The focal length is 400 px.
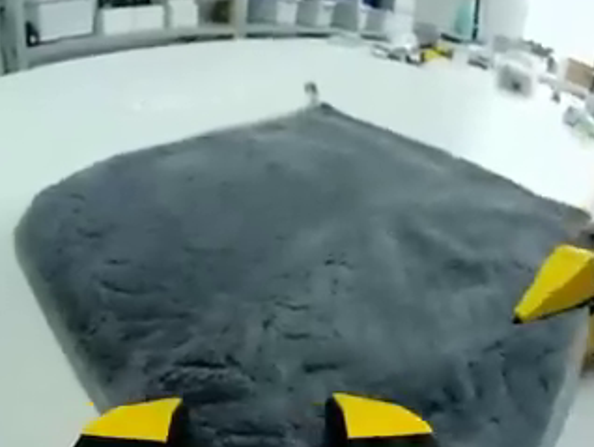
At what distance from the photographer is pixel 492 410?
140 millimetres

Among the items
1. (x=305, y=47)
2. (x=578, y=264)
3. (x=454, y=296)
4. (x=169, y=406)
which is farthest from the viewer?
(x=305, y=47)

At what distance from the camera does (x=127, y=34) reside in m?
2.10

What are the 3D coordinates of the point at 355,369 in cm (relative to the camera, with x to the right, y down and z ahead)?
(2.5, 5.9, 15.3)

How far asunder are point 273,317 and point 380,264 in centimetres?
7.4

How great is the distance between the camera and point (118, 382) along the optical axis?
136 mm

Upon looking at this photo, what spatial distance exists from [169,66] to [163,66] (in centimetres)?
2.1

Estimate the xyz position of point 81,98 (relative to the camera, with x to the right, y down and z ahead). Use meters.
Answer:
(-0.325, -0.194, 0.518)

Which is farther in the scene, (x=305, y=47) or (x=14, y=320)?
(x=305, y=47)

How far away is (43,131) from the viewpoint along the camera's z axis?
388mm

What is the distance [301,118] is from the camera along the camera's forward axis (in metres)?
0.43

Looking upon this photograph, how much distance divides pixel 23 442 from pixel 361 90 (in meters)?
0.70

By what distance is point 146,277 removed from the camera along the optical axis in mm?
184

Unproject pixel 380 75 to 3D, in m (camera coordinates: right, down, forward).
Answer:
(0.198, -0.338, 0.858)

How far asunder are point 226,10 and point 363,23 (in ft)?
5.58

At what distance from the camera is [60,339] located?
0.16 m

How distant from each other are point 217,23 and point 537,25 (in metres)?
4.53

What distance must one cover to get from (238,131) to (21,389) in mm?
300

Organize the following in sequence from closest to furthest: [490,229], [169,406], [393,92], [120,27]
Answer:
[169,406] < [490,229] < [393,92] < [120,27]

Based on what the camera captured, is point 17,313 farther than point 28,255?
No

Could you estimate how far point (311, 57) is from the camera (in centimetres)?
102.2

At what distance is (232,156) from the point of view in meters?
0.32

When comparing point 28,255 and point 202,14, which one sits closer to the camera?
point 28,255
